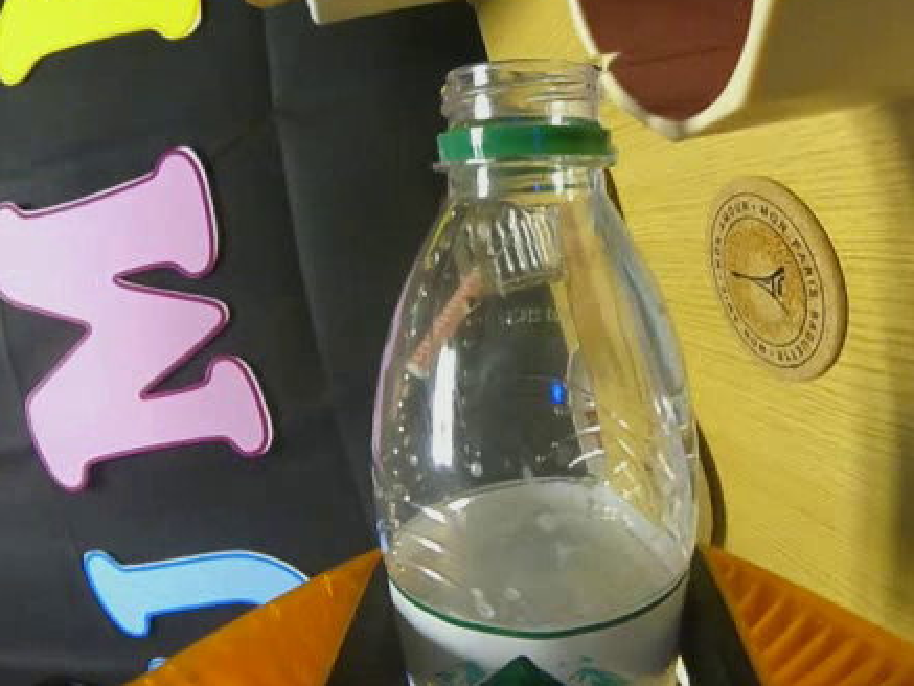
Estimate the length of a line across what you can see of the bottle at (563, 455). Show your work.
Real size ≈ 5.6 cm
Opposite edges: (375, 455), (695, 455)
Apparent size = 695 - 375 = 320 px
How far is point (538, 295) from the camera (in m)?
0.108
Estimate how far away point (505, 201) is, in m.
0.110
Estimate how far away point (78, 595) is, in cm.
56.4
